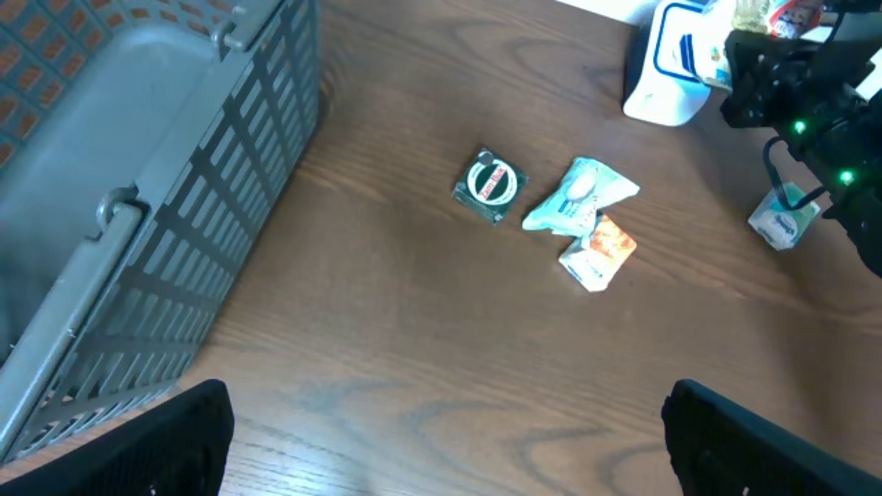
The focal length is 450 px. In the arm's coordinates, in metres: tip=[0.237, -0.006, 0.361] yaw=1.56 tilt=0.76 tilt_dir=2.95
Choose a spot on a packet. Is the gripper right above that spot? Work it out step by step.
Packet: pixel (596, 186)
Going straight down, the gripper lands at: (379, 386)
Gap right in the image ~ 0.225 m
Gap up in the image ~ 0.213 m
Image right, in the arm's axes = (cos(yaw), sin(yaw)) = (cos(1.56), sin(1.56)) = (0.011, 1.000)
Image up, in the arm's axes = (-sin(yaw), cos(yaw)) = (-1.000, 0.011)
Move = gap right * image right + gap up * image up = 0.225 * (0.011, 1.000) + 0.213 * (-1.000, 0.011) = (-0.211, 0.227) m
Target = tip + move = (0.237, -0.006) + (-0.211, 0.227) = (0.026, 0.221) m
Distance to move = sqrt((-0.211)**2 + 0.227**2) = 0.310 m
Lined up (within 0.02 m)? 0.310 >= 0.02, so no
